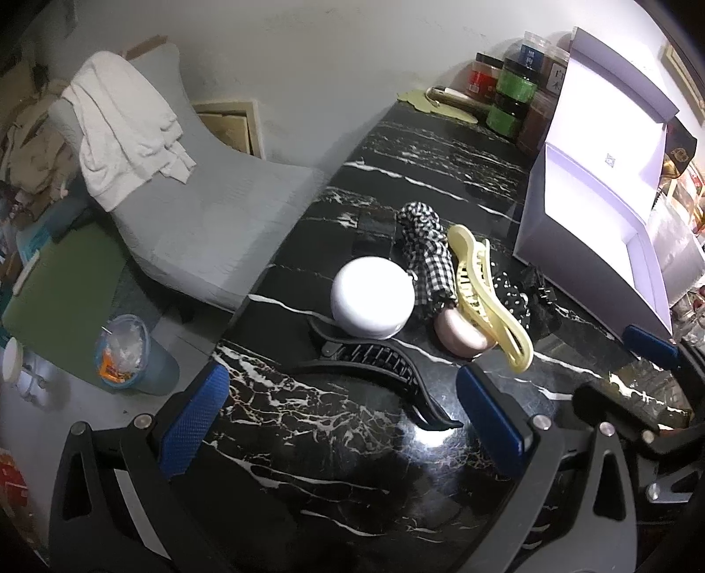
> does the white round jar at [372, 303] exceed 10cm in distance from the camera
Yes
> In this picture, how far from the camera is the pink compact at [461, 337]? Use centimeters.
About 15.4cm
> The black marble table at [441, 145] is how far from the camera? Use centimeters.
About 33.3cm
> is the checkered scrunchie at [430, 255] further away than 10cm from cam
Yes
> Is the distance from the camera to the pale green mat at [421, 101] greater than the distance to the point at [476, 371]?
Yes
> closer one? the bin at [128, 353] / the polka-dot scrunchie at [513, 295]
The polka-dot scrunchie
